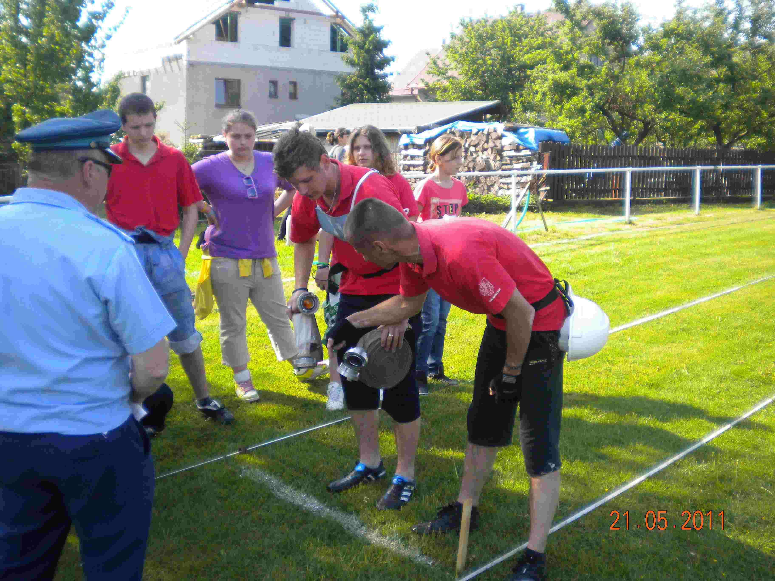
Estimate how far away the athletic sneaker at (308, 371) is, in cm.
500.0
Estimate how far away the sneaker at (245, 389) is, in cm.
473.1
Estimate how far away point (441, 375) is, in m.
4.935
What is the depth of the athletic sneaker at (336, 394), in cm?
454.2
